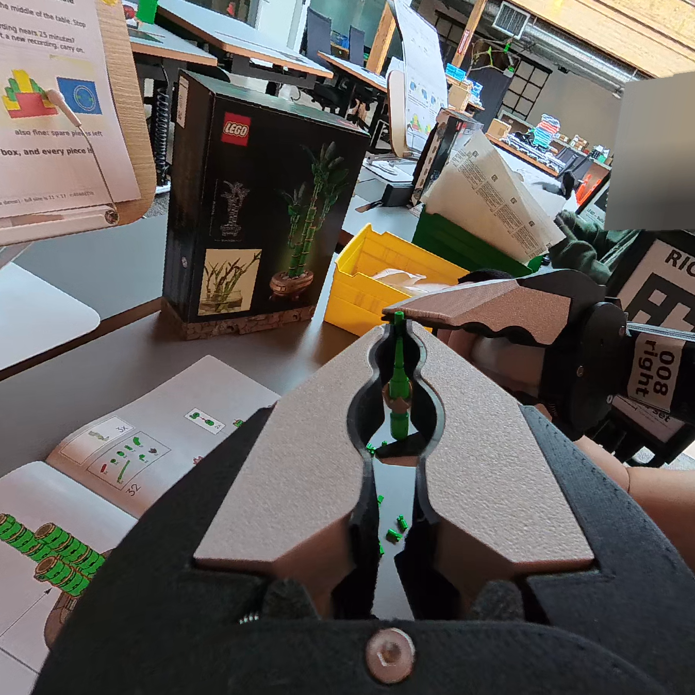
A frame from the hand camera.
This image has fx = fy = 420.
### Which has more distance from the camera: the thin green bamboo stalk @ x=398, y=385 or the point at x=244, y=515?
I'd go with the thin green bamboo stalk @ x=398, y=385.

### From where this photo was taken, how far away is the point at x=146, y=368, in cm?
46.6 centimeters, roughly.

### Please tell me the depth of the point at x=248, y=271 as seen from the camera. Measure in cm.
About 50.7 centimeters.

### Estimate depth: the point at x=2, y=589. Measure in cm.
About 28.3 centimeters.

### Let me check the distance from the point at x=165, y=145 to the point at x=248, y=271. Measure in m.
1.975 meters

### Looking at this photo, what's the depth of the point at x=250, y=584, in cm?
6.3 centimeters, roughly.

